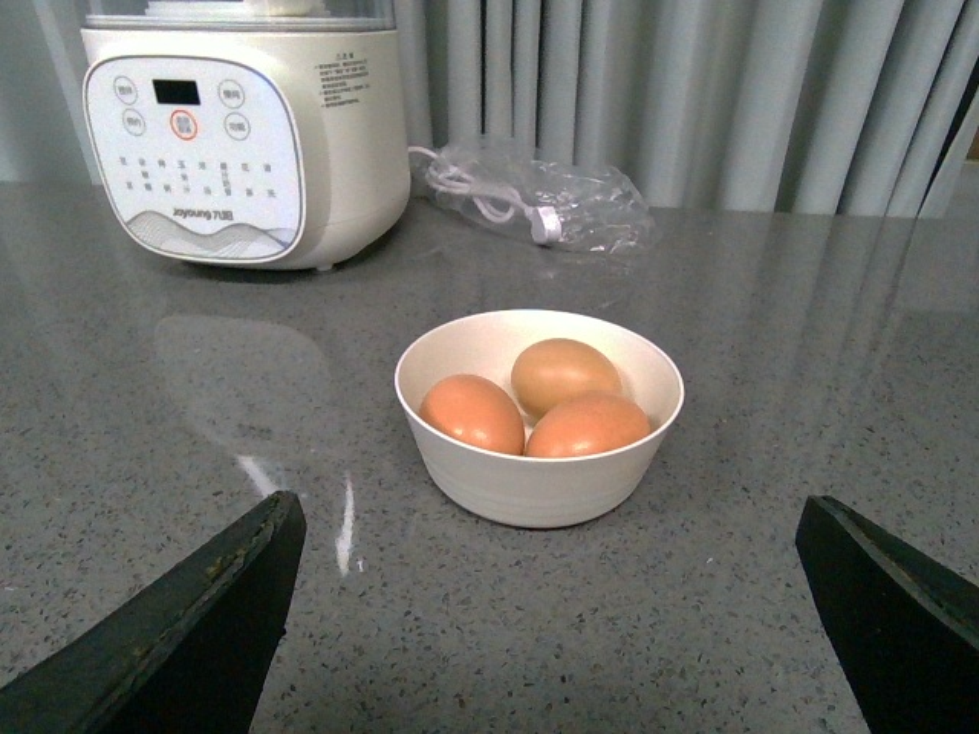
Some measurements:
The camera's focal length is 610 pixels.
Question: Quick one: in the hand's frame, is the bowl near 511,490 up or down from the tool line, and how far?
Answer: Down 7.5 cm.

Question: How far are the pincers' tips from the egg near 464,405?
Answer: 14.3 cm.

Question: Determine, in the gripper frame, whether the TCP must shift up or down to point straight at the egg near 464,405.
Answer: Down.

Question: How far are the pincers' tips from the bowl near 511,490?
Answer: 11.9 cm.

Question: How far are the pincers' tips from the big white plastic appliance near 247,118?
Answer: 36.3 cm.

